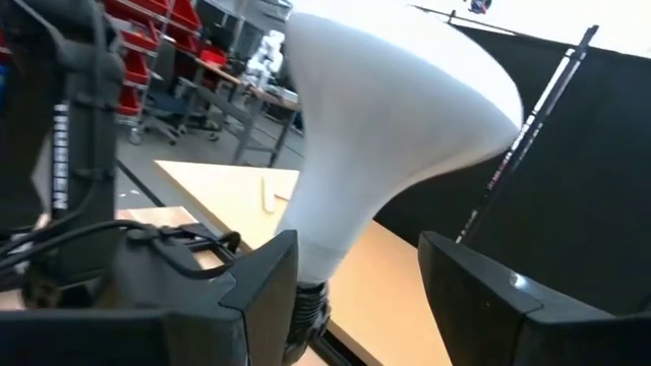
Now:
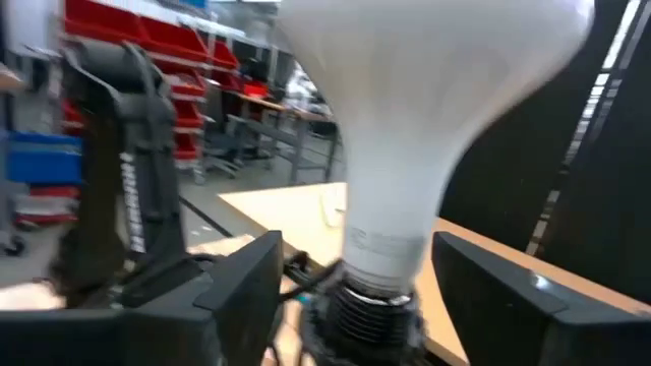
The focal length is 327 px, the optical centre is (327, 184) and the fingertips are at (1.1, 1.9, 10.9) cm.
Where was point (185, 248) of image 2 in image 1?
[114, 213]
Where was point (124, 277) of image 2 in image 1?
[36, 232]
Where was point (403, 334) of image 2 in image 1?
[312, 318]
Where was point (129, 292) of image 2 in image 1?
[42, 250]
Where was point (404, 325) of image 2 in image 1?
[315, 311]
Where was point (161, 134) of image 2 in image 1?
[106, 91]
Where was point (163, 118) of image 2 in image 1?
[111, 76]
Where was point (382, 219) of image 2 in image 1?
[320, 226]
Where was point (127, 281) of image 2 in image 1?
[40, 237]
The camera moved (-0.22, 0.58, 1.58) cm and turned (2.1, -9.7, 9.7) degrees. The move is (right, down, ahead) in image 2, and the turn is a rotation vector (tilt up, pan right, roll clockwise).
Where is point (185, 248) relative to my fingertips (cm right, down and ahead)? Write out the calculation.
In image 1: (114, 213)
Lens distortion: small
Without the rotation = (114, 213) rotated by (-2.1, 9.7, -9.7) degrees = (192, 250)
Parallax in x = 192 - 185 = 7 px, too small to triangulate
Depth: about 30.4 cm
Right of the camera = (x - centre x) * depth / focal length = (185 - 327) * 30.4 / 327 = -13.2 cm
Down from the camera = (y - centre y) * depth / focal length = (248 - 184) * 30.4 / 327 = 5.9 cm
From the fingertips = (right, down, depth) - fingertips = (-13.2, 5.9, 30.4) - (1.1, 1.9, 10.9) = (-14.3, 4.0, 19.5) cm
Would closing now pinch that exact spot? no
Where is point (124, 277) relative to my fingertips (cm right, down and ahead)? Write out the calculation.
In image 1: (36, 232)
Lens distortion: small, but the parallax is too slight for a reliable depth
Depth: about 27.2 cm
Right of the camera: about -17.1 cm
Down from the camera: about 7.8 cm
From the fingertips = (right, down, depth) - fingertips = (-17.1, 7.8, 27.2) - (1.1, 1.9, 10.9) = (-18.2, 5.9, 16.3) cm
Would closing now pinch that exact spot? no
